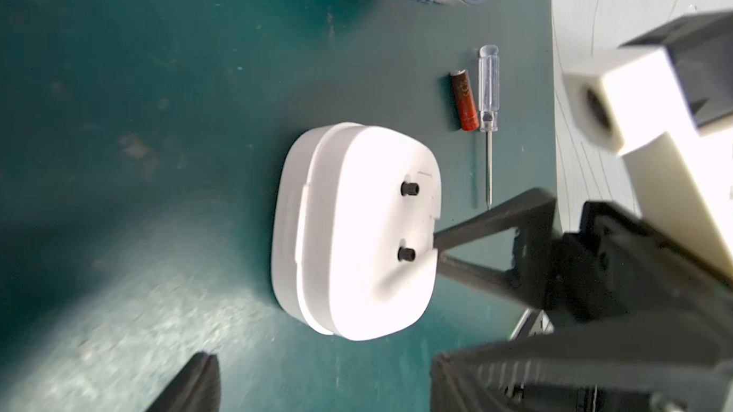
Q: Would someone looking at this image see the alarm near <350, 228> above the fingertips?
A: yes
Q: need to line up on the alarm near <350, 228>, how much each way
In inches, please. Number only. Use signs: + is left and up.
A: -0.4, +0.1
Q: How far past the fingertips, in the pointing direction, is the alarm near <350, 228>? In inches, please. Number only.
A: 2.3
